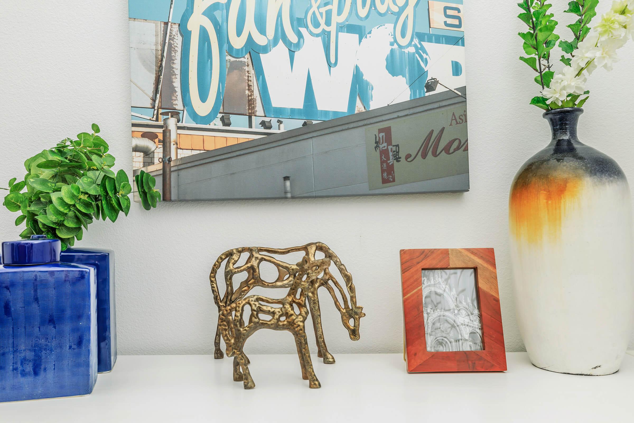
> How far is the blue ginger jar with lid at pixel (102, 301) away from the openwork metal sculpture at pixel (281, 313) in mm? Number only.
303
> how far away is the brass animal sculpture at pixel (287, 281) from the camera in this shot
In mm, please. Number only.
729
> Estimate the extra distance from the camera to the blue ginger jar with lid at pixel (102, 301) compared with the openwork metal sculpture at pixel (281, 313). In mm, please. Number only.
97
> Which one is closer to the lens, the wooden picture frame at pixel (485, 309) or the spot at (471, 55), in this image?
wooden picture frame at pixel (485, 309)
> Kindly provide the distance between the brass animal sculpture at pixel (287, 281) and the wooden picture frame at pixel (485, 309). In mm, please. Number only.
315
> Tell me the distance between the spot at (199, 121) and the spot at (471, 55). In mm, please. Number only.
505
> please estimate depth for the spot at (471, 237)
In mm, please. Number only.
833
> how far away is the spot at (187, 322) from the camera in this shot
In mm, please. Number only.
833
